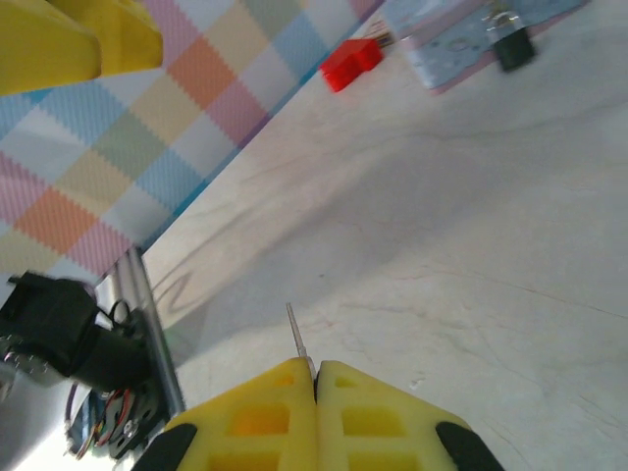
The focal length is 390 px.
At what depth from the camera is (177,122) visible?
66.8 centimetres

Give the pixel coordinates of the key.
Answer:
[297,339]

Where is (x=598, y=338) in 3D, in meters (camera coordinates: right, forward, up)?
(0.151, 0.200, -0.053)

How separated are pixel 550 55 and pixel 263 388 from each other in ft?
1.34

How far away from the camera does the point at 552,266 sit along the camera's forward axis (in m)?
0.24

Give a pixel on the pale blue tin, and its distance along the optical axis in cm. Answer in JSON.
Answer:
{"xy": [456, 39], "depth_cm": 37.7}

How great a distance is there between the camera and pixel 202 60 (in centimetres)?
65.3

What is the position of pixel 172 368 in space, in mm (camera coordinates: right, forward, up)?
(-145, 407, -139)

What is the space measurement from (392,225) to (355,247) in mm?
38

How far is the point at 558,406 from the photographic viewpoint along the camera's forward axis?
0.19 meters

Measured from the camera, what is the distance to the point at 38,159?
590 millimetres

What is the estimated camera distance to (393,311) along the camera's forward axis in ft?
0.94

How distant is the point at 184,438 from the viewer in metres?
0.06

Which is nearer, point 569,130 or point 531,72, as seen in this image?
point 569,130

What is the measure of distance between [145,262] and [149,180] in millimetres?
154

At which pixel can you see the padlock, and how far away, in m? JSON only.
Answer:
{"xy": [510, 44], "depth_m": 0.356}

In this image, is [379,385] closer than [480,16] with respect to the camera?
Yes

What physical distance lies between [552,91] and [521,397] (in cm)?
25.6

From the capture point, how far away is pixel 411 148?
0.39 m

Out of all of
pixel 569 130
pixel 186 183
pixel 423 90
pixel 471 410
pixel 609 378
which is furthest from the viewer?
pixel 186 183
